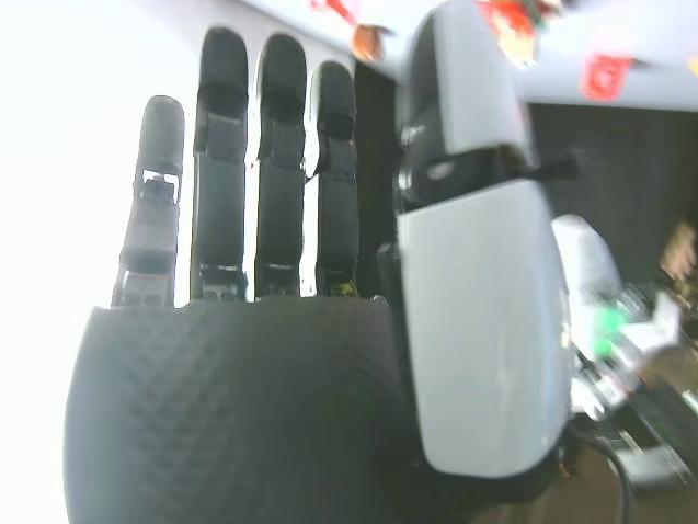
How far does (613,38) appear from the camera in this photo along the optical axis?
0.315 meters

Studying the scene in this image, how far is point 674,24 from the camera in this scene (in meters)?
0.270

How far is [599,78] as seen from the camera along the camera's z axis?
366 mm

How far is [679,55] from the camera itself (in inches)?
12.70

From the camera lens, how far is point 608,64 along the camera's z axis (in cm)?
35.7
